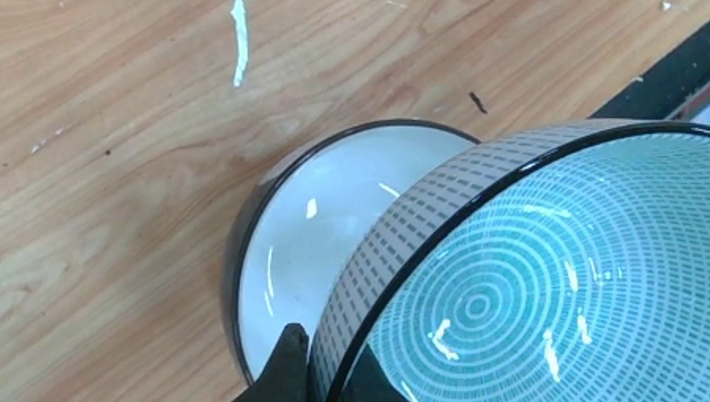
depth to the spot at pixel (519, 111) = 0.301 m.
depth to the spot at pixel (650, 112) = 0.333 m.
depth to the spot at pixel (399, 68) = 0.280 m.
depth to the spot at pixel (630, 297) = 0.165 m.
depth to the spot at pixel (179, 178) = 0.249 m.
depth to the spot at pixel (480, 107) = 0.294 m.
